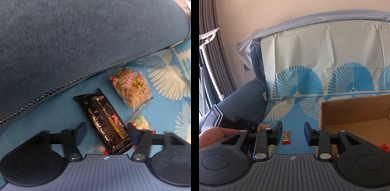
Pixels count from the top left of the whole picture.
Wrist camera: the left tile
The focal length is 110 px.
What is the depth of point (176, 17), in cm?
13.6
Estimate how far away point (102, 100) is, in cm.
17.7
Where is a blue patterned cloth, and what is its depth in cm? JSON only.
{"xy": [159, 111], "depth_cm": 26.2}
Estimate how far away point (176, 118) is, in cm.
29.8
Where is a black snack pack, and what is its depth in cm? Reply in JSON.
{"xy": [105, 121], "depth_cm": 16.2}
